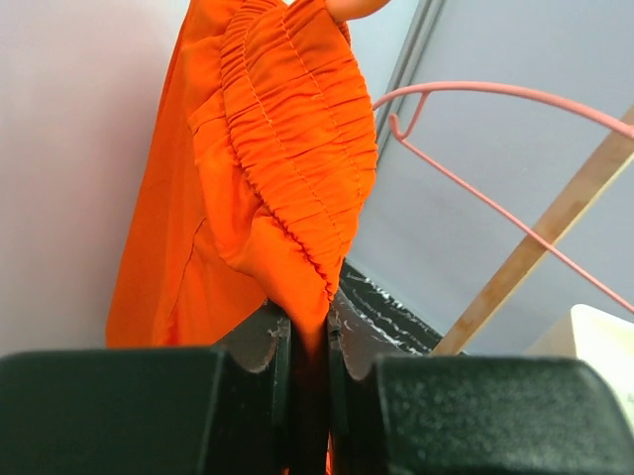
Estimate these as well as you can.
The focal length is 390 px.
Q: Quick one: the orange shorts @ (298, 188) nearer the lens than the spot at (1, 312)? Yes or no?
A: yes
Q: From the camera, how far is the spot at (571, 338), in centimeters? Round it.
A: Approximately 42 cm.
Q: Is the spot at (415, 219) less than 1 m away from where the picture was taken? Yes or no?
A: yes
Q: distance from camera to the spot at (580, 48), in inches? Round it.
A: I'd say 20 in.
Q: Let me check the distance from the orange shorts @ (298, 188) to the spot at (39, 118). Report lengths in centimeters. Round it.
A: They're about 29 cm apart.
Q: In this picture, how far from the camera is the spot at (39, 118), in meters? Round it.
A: 0.30 m from the camera.
